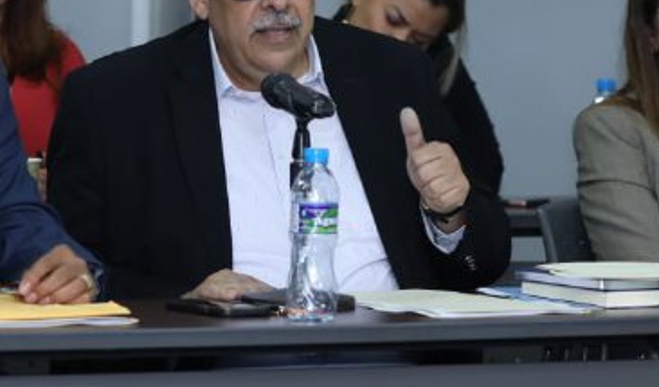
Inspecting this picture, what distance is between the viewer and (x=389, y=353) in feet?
19.3

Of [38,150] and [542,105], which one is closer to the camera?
[38,150]

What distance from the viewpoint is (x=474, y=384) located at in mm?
5064

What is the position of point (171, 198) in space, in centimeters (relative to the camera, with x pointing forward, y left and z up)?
(655, 28, -1)

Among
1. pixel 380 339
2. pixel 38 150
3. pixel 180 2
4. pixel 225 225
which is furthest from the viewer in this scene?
pixel 180 2

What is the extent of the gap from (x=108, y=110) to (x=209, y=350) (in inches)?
76.1

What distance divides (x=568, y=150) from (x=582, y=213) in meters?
5.42

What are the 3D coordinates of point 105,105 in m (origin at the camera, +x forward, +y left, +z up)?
(6.75, 0.40, 0.16)

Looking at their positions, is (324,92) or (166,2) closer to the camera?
(324,92)

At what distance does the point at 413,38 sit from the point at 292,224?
466 cm

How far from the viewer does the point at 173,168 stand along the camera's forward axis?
6602 millimetres

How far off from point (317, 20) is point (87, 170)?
1.92ft

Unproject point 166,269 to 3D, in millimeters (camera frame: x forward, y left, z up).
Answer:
(6509, 283, -132)

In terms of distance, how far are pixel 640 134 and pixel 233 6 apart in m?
1.00

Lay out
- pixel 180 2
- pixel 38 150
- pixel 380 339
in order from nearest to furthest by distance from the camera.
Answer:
pixel 380 339
pixel 38 150
pixel 180 2

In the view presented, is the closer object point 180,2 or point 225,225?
point 225,225

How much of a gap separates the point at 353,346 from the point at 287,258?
1.50 metres

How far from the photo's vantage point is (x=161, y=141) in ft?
21.9

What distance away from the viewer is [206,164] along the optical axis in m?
6.56

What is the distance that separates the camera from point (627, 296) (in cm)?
551

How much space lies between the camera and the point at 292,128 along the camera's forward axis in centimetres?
668

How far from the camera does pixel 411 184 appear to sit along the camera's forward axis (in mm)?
6622

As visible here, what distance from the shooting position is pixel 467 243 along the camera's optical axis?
641cm
